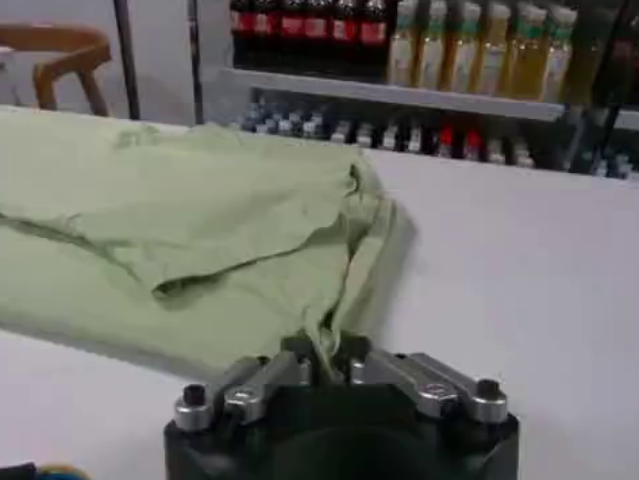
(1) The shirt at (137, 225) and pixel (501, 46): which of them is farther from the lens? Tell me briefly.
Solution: Of the two, the shirt at (137, 225) and pixel (501, 46), the farther is pixel (501, 46).
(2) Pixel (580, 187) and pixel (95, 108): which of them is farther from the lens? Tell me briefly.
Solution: Of the two, pixel (580, 187) and pixel (95, 108), the farther is pixel (95, 108).
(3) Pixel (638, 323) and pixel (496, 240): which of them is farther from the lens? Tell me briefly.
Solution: Of the two, pixel (638, 323) and pixel (496, 240), the farther is pixel (496, 240).
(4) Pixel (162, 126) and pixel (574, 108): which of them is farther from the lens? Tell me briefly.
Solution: Of the two, pixel (162, 126) and pixel (574, 108), the farther is pixel (574, 108).
